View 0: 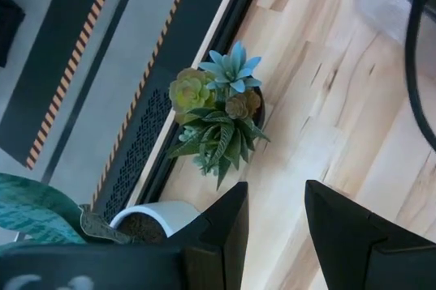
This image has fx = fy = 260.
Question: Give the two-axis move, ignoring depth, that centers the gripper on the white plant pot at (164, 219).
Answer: Left 106 millimeters / down 116 millimeters.

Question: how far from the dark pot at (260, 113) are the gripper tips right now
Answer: About 172 millimeters.

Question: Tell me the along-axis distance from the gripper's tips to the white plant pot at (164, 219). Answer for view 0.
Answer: About 145 millimeters.

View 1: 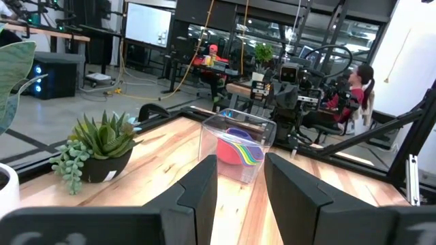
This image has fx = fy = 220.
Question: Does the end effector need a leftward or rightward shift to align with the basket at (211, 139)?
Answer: Left.

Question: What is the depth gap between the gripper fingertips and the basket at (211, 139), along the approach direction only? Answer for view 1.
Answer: About 346 millimeters.

